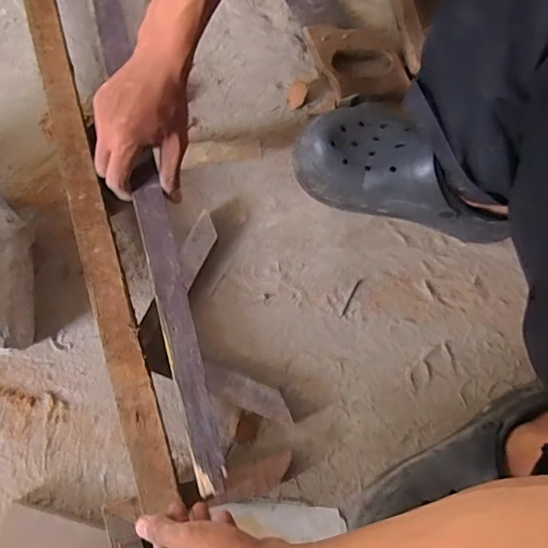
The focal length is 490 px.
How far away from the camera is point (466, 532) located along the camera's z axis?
11.50 inches

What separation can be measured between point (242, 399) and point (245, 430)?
1.56 inches

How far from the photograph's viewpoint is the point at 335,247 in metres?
0.594

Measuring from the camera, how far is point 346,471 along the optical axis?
0.542m

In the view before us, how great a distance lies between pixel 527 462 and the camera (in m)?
0.435

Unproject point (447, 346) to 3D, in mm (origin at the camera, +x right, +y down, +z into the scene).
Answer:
(199, 85, 579)

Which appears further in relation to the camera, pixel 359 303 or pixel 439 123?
pixel 359 303

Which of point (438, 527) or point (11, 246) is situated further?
point (11, 246)

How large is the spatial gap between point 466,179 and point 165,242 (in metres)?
0.306

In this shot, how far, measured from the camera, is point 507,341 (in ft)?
1.904

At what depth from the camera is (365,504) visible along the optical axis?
498mm

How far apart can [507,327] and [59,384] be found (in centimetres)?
52.0

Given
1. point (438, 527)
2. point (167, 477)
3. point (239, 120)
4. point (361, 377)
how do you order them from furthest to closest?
point (239, 120), point (361, 377), point (167, 477), point (438, 527)

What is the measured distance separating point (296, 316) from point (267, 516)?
0.221 metres

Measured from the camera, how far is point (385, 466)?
0.540 m

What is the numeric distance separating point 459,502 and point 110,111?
1.364 feet

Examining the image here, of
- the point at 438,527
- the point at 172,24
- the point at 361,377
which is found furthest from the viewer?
the point at 361,377

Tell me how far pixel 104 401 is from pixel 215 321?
0.506 ft

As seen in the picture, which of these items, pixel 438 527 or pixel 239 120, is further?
pixel 239 120

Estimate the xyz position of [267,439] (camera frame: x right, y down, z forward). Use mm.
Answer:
(-9, 184, 539)

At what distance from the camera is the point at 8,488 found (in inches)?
20.16

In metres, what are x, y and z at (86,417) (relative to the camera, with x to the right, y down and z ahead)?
(-0.213, 0.162, 0.535)

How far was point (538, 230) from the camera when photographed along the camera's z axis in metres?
0.428
